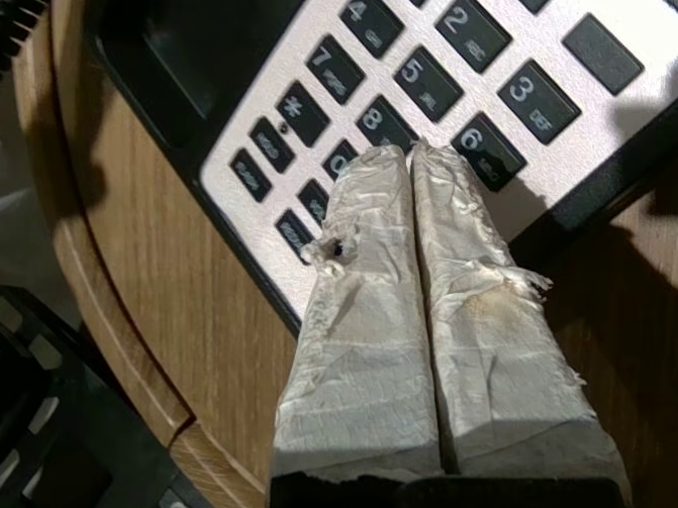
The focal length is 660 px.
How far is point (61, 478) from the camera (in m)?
0.432
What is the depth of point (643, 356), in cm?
17.0
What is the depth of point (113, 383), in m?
0.433
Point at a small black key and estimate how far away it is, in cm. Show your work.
Location: (494, 159)
Opposite edges: (465, 128), (511, 179)
Span in pixels = sqrt((511 - 465)^2 + (179 - 128)^2) = 69 px
Physical span ≈ 1.6 cm
Depth = focal length * physical span / span in pixels = 660 * 1.6 / 69 = 15.3 cm
